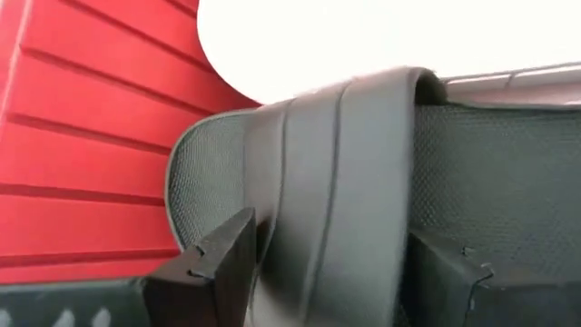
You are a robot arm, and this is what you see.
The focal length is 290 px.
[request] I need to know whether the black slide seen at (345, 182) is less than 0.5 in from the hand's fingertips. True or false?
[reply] False.
